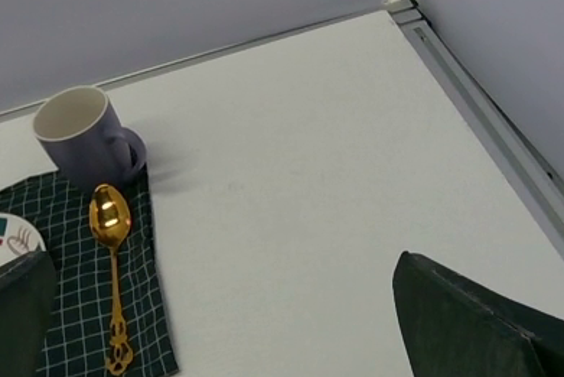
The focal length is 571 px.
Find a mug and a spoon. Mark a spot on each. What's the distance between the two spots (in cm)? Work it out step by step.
Mug: pixel (81, 139), depth ≈ 52.6 cm
Spoon: pixel (113, 271), depth ≈ 53.7 cm
Offset across the image ≈ 12.7 cm
Depth offset = 53.7 − 52.6 = 1.1 cm
Total distance = √(offset across the image² + depth offset²) = √(12.7² + 1.1²) = 12.7 cm
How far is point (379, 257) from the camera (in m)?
0.48
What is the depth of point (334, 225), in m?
0.52
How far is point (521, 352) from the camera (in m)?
0.08
